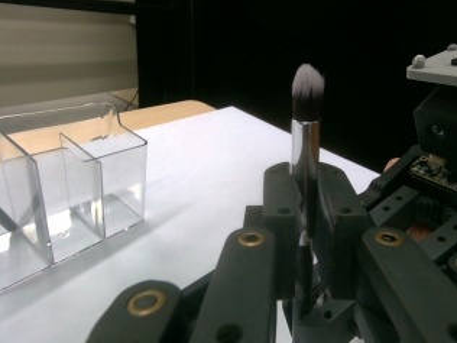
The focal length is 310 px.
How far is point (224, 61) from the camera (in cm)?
127.9
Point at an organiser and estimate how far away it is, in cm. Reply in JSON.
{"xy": [55, 161], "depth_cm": 20.3}
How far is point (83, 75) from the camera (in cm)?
143.9
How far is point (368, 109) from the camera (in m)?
0.988
